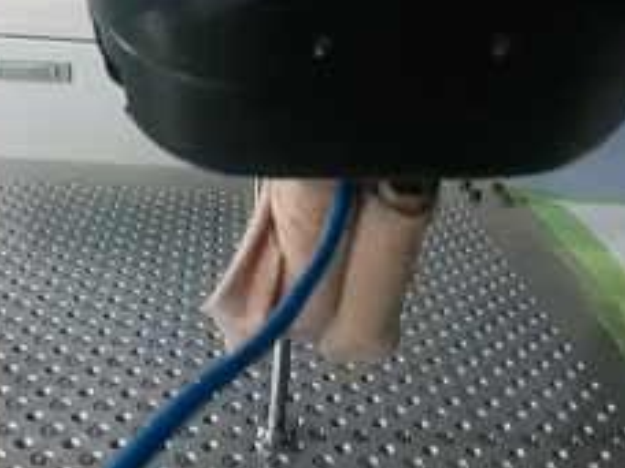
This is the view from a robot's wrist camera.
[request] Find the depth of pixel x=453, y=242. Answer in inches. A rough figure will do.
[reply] 24 inches
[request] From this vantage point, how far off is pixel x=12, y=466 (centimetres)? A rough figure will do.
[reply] 34 centimetres
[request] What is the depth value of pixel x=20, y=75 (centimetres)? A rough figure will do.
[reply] 111 centimetres
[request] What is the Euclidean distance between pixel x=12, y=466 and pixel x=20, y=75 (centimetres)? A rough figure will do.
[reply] 87 centimetres
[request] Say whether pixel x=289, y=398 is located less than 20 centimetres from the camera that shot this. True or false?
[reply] false
